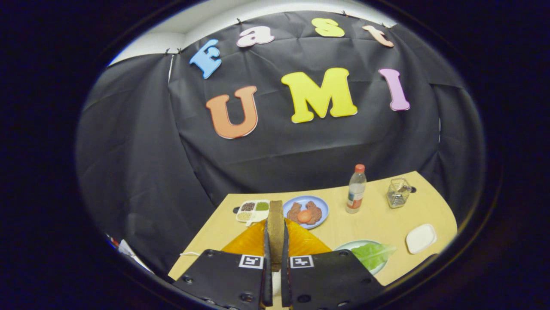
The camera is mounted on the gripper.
Prompt: Relative to the camera, is the wooden table near [378, 219] nearer than the blue plate near [319, 206]? Reply YES or NO.
Response: YES

Prompt: Is the red-capped bottle near [356, 189] farther from the camera than the pale round plate near [350, 246]? Reply YES or NO.
Response: YES

Prompt: camera to point [296, 221] longer than camera to point [309, 85]? Reply YES or NO.
Response: NO

Prompt: For my depth test, please say which of point [385, 216] and point [242, 149] is the farther object.
Response: point [242, 149]

Prompt: How far away does point [374, 104] sit from the point where this was shot? No need to be exact.
Response: about 574 millimeters

